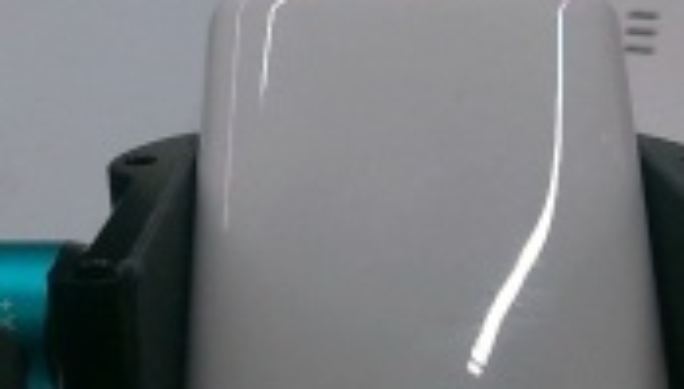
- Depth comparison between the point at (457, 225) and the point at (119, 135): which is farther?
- the point at (119, 135)
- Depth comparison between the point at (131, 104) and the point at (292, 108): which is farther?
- the point at (131, 104)
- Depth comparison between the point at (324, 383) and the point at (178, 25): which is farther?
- the point at (178, 25)
